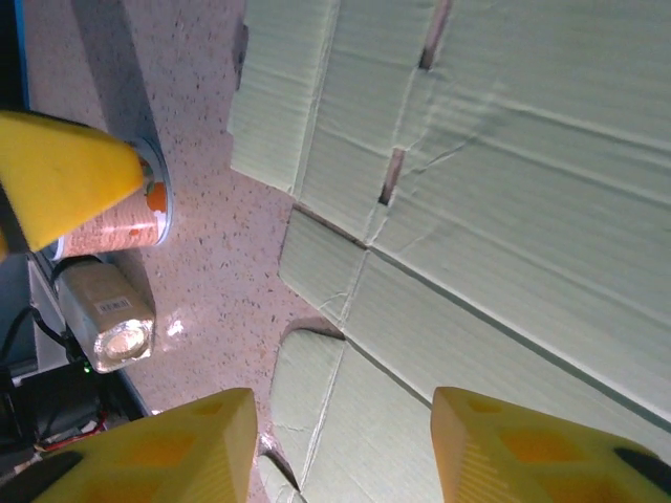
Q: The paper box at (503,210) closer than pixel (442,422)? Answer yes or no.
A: No
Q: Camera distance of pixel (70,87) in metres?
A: 0.357 m
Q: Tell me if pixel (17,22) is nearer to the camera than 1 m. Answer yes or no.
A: Yes
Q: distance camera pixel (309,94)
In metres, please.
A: 0.163 m
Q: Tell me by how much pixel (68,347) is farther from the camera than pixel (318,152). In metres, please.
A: 0.298 m
